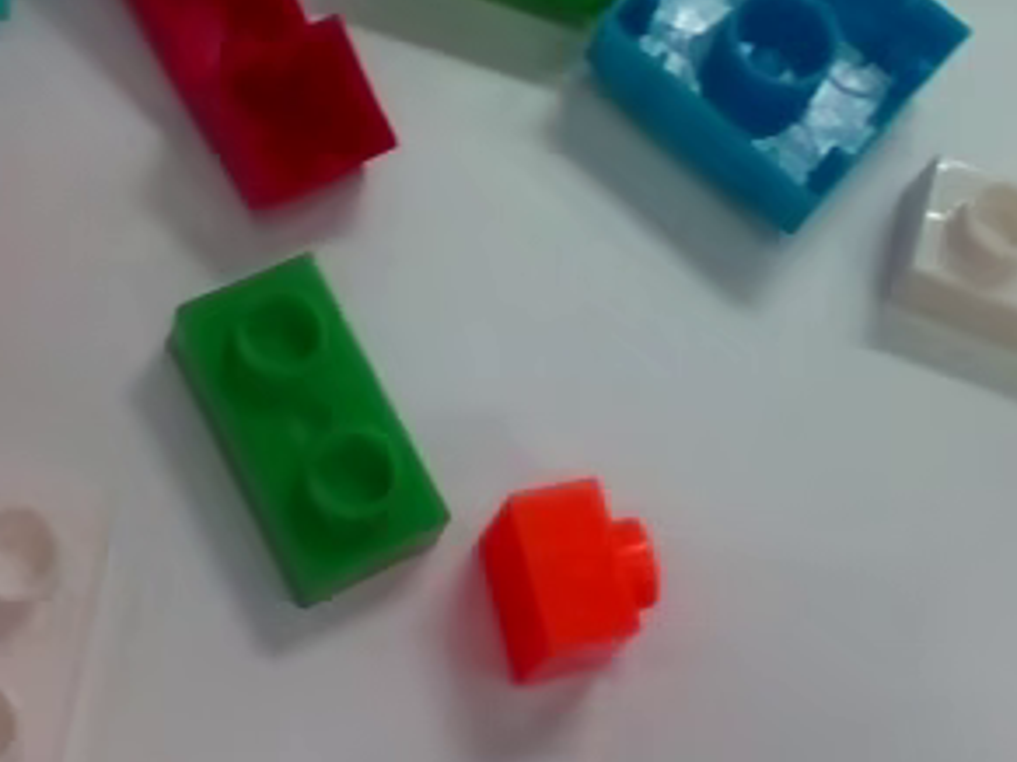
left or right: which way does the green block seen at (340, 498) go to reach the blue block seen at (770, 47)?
right
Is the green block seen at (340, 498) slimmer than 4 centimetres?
yep
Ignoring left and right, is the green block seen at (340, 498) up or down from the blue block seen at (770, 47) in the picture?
down
